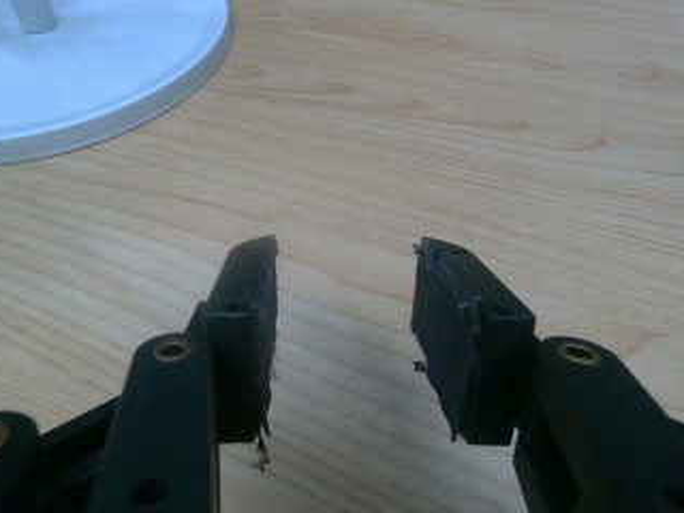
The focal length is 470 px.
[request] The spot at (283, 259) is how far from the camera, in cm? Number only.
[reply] 16.9
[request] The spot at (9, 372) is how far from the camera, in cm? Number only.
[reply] 13.6
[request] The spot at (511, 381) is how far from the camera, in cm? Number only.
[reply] 7.7
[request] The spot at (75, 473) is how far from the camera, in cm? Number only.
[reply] 6.1
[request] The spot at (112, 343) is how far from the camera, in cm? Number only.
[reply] 14.5
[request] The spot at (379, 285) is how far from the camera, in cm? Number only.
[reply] 16.5
